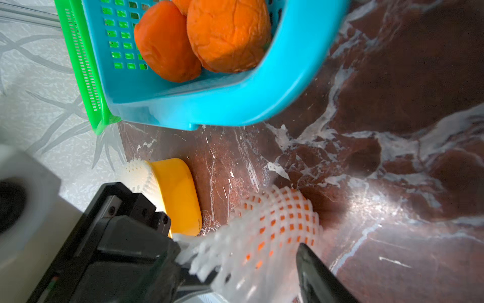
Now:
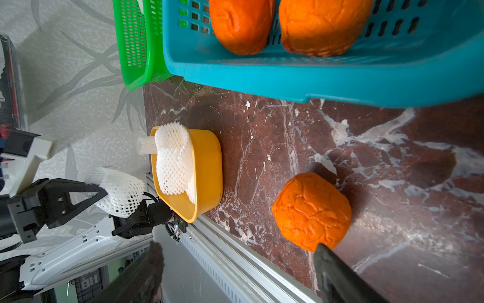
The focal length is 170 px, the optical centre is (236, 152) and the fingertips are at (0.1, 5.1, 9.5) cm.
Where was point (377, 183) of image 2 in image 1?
[324, 181]
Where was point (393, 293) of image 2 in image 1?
[367, 293]
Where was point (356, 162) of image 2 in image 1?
[302, 164]
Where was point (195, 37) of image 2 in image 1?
[133, 75]
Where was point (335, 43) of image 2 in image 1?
[242, 58]
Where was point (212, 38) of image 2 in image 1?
[151, 72]
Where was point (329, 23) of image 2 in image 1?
[228, 43]
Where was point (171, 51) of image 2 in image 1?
[110, 93]
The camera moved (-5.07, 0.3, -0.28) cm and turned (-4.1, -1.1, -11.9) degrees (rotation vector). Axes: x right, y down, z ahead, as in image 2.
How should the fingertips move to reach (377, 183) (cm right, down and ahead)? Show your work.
In image 1: (324, 181)
Lens distortion: small
Corrected for the turn = (324, 181) rotated by (4.1, 1.1, 11.9) degrees = (320, 187)
Disparity in x = 320 - 377 = -57 px
Pixels from centre = 320 - 236 = 84 px
Depth = (focal length · move right - pixels from centre · move ahead) / disparity = (170 · (-5.07) - 84 · (-0.28)) / (-57) = (-861.9 - (-23.52)) / (-57) = -838.38 / (-57) = 14.7 cm
Right of the camera ≈ 12.3 cm
Down from the camera ≈ 2.5 cm
Offset = (right, down, depth) - fingertips = (12.3, 2.5, 14.7) - (0.1, 5.1, 9.5) = (12.2, -2.6, 5.2) cm
Is that point where the fingertips would close? no
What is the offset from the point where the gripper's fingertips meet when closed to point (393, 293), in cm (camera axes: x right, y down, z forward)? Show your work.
In image 1: (367, 293)
Lens distortion: small
Corrected for the turn = (367, 293) rotated by (4.1, 1.1, 11.9) degrees = (335, 298)
Disparity in x = 335 - 393 = -58 px
Pixels from centre = 335 - 236 = 99 px
Depth = (focal length · move right - pixels from centre · move ahead) / disparity = (170 · (-5.07) - 99 · (-0.28)) / (-58) = (-861.9 - (-27.72)) / (-58) = -834.18 / (-58) = 14.4 cm
Right of the camera ≈ 13.4 cm
Down from the camera ≈ 11.1 cm
Offset = (right, down, depth) - fingertips = (13.4, 11.1, 14.4) - (0.1, 5.1, 9.5) = (13.3, 6.0, 4.9) cm
Is that point where the fingertips would close? no
